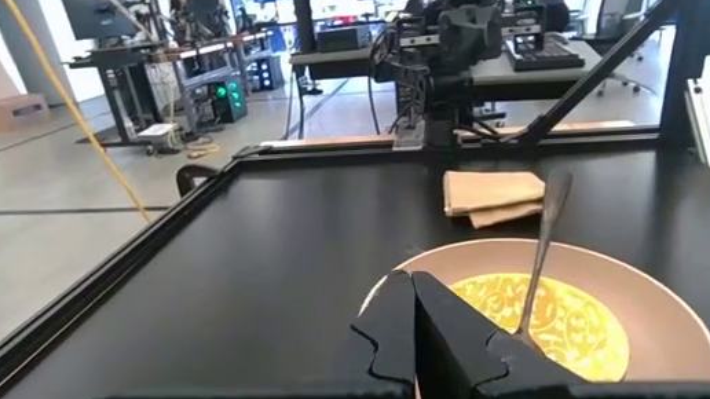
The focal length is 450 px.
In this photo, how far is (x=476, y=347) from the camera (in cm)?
6.7

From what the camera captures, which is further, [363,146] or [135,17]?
[135,17]

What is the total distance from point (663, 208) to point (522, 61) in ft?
2.070

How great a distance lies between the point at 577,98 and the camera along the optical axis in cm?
68.4

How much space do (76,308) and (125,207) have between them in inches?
113.81

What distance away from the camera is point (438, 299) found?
0.086 m

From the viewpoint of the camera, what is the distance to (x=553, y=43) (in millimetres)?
1215

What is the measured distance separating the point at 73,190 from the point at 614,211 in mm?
3858

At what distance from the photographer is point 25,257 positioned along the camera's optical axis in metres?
2.506

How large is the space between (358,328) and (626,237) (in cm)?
46.8

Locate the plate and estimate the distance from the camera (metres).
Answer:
[673, 326], 0.271 metres

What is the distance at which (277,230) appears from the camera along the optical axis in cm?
56.8

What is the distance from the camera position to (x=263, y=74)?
17.870ft

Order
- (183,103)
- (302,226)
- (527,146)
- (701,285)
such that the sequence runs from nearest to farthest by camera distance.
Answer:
(701,285)
(302,226)
(527,146)
(183,103)

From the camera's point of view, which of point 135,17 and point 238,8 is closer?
point 135,17

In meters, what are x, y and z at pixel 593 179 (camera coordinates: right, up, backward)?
(0.321, 0.027, -0.586)

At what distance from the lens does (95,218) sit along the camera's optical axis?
2.936 metres

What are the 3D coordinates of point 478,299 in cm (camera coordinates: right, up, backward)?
(8.4, -6.8, -29.8)
